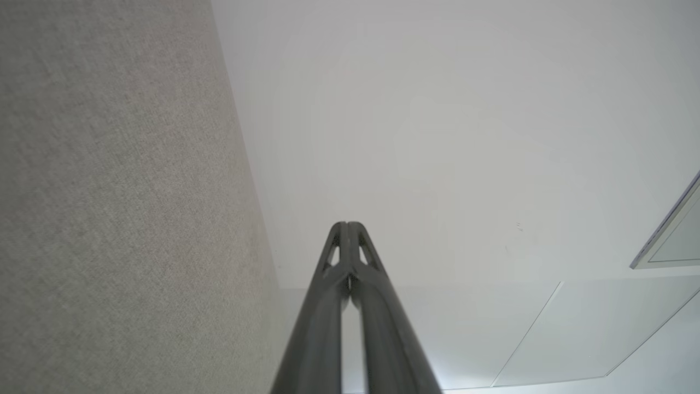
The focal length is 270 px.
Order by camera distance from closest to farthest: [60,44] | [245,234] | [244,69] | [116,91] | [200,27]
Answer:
[60,44]
[116,91]
[200,27]
[245,234]
[244,69]

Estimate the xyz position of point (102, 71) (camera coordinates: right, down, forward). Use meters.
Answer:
(-0.148, -0.069, 0.155)

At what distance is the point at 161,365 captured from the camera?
0.641 feet

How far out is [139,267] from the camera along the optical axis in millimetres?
179

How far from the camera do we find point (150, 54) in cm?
19.6

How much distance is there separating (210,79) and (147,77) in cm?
10.3

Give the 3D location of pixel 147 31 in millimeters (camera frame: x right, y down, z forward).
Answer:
(-150, -115, 194)

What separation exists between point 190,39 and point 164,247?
194 mm

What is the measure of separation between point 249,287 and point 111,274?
0.228 meters

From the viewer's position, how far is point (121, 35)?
0.169 m

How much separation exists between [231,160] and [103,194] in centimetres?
18.2

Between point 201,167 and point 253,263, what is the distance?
18.4 centimetres

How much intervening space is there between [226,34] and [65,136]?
413 millimetres

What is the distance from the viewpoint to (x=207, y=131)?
0.901 ft

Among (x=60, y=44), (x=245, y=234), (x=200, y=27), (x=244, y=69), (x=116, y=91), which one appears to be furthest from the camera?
(x=244, y=69)

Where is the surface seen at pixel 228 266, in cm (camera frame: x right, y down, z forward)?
(-13.9, 9.3, 30.8)

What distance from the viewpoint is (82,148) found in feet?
0.468

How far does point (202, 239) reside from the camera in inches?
10.09

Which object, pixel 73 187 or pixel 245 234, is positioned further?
pixel 245 234

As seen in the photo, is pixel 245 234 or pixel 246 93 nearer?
pixel 245 234

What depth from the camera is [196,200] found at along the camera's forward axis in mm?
250

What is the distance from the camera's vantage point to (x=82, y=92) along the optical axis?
143 millimetres

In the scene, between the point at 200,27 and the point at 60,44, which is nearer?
the point at 60,44
